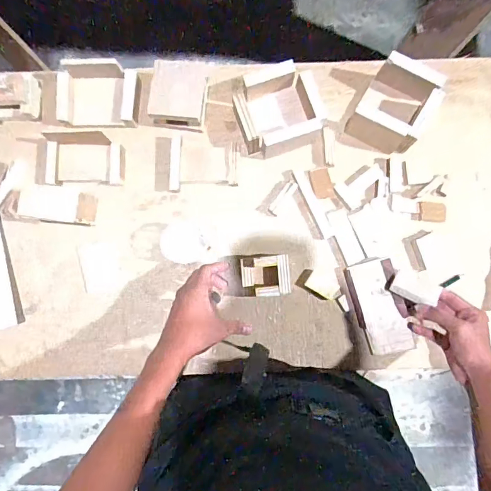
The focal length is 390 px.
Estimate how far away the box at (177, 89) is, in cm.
64.4
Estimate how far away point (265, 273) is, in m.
0.614
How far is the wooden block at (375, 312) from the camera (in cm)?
65.0
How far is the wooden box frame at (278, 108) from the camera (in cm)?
63.9
